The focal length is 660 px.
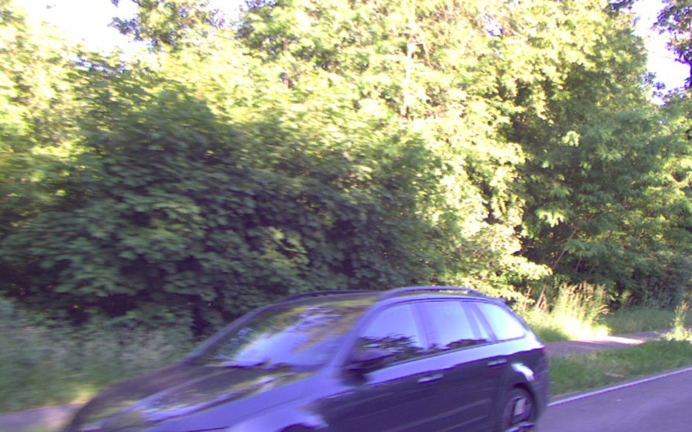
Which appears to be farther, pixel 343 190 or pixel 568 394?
pixel 343 190

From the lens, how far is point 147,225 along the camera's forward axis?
10348 mm

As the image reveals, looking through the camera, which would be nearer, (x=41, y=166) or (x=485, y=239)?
(x=41, y=166)

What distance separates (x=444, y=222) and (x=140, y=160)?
7.72m

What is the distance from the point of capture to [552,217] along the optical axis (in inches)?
954

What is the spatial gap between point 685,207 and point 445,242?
53.9 feet

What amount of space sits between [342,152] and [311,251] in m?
1.97

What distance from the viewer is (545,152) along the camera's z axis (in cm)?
2260

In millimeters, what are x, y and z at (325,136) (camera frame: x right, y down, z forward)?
(-449, -1537, 13583)

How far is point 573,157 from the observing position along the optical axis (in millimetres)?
21909

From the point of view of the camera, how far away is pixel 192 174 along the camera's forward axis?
10.5 metres

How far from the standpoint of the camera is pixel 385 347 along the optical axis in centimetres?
431

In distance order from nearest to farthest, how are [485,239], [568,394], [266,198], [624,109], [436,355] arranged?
[436,355], [568,394], [266,198], [485,239], [624,109]

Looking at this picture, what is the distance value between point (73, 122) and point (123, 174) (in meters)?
1.43

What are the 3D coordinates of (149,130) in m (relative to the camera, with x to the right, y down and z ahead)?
(-3.14, -1.33, 10.36)

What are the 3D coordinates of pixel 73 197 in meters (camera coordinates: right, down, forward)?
(-5.32, -0.37, 12.39)

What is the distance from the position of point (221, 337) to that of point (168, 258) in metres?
5.40

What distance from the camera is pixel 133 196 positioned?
9730 millimetres

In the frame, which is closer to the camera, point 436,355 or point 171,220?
point 436,355

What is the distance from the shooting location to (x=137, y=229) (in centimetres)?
1007

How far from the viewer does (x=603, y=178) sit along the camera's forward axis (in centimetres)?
2213

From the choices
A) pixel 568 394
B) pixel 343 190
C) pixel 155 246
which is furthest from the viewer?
pixel 343 190

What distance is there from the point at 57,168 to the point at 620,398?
9.88 meters
